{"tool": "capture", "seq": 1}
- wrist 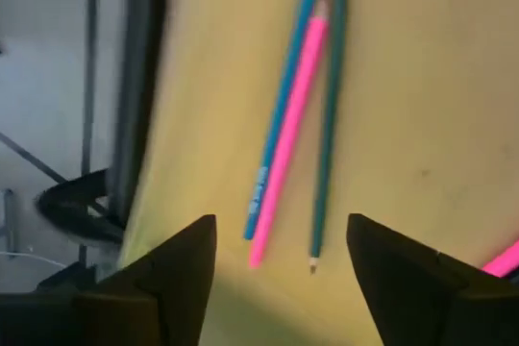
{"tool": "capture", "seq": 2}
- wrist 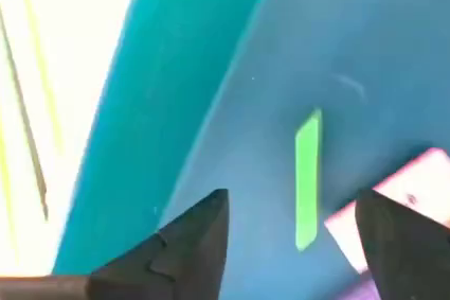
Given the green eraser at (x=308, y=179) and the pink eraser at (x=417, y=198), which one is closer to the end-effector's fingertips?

green eraser

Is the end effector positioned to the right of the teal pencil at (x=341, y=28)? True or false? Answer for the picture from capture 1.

False

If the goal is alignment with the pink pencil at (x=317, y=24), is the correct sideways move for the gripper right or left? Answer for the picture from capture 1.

right

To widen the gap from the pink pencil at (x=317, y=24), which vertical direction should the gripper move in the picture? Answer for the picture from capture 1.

down

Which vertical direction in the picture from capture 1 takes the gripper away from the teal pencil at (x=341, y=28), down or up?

down

